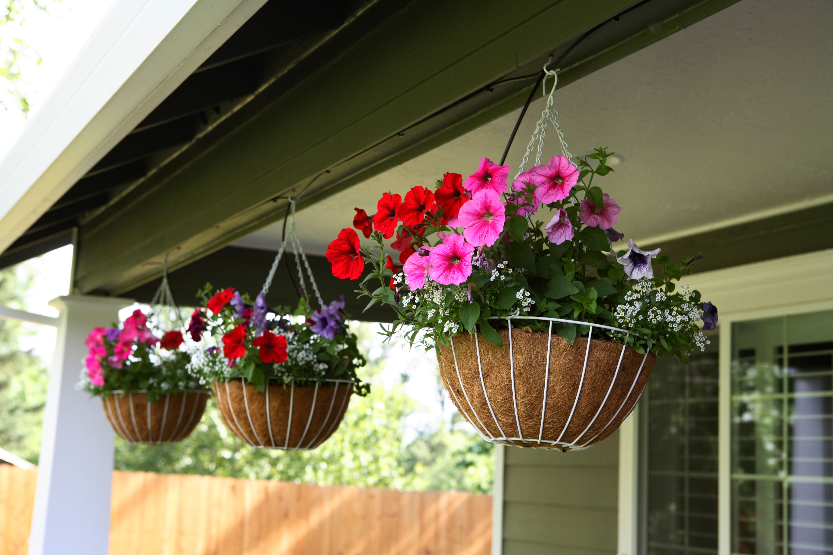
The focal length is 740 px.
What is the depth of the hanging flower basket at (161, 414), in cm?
259.4
